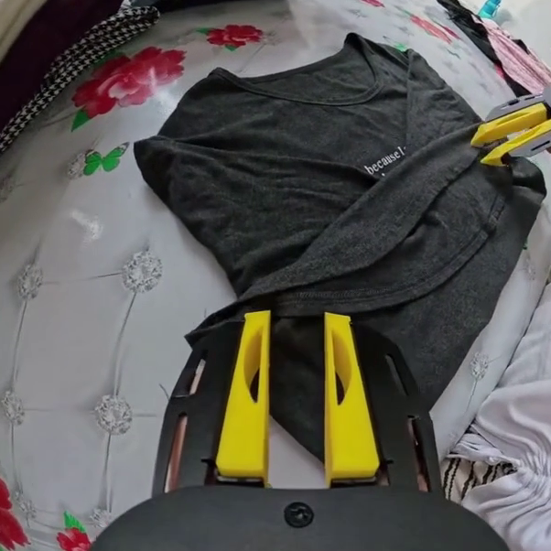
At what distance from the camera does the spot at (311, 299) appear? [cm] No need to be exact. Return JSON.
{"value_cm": 23}
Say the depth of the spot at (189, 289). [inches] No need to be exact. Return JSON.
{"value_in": 9}
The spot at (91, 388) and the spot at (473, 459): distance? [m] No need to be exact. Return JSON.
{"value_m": 0.46}
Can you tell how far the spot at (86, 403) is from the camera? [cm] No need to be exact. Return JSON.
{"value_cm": 20}
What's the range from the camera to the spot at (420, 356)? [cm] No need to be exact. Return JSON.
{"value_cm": 22}
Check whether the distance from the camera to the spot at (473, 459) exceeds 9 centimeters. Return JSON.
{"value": true}
